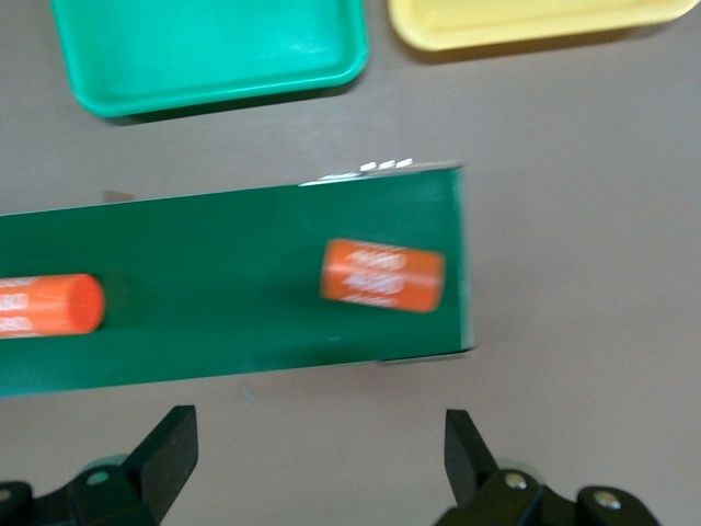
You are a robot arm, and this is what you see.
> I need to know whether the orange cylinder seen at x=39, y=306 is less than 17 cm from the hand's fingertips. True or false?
False.
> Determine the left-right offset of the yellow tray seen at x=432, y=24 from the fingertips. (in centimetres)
Right by 8.3 cm.
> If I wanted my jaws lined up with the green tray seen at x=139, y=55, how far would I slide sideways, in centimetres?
Left by 17.7 cm.
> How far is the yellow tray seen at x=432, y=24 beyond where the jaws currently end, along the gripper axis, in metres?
0.236 m.
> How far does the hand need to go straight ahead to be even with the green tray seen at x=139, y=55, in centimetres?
23.9 cm.
